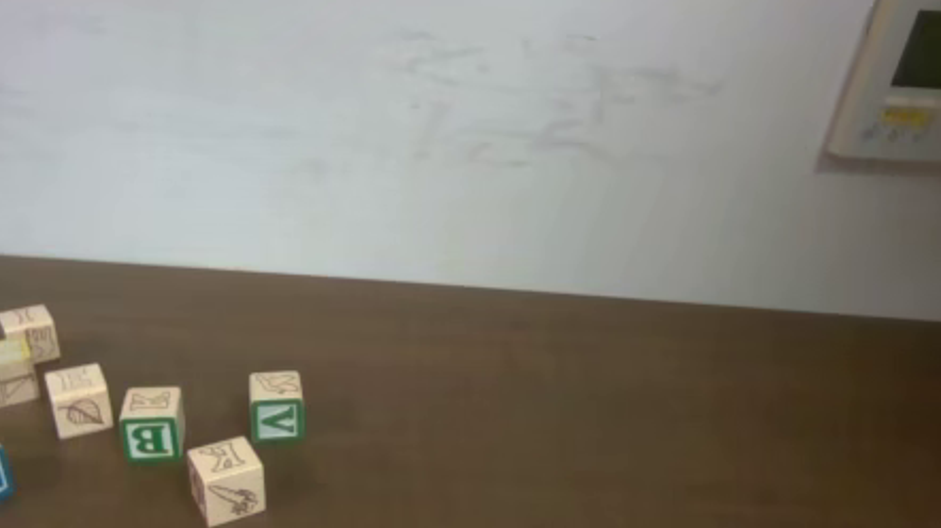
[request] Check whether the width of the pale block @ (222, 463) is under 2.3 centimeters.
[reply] No.
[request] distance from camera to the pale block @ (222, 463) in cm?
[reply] 34.3
